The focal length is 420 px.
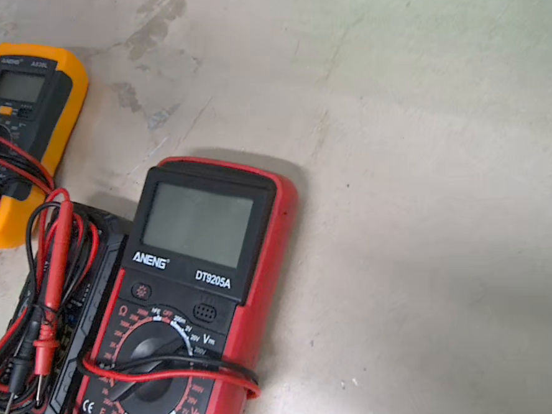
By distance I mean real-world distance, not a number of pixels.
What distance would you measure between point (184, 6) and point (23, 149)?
0.150 meters

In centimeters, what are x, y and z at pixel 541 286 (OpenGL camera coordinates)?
(11.6, -3.3, -18.0)

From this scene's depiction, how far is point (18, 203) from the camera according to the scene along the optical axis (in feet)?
0.946

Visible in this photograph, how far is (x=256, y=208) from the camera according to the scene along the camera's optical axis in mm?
211

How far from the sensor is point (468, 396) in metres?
0.179

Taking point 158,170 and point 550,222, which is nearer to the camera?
point 550,222

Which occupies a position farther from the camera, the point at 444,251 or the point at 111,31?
the point at 111,31

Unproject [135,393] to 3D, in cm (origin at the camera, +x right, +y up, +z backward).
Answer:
(-6.9, -8.6, -20.4)

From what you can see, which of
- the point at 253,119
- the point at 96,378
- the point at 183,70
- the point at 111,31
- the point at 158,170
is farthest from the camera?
the point at 111,31

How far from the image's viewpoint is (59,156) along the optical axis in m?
0.320

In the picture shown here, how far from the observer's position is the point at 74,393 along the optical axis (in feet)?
0.767

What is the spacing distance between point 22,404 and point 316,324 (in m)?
0.166

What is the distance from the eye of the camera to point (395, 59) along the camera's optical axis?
0.787 ft

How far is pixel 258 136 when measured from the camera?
0.262 meters

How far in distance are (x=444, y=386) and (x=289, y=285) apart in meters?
0.088

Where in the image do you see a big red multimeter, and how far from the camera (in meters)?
(203,322), 0.204 meters

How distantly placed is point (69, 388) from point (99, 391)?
0.034 m

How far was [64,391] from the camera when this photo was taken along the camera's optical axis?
230 millimetres
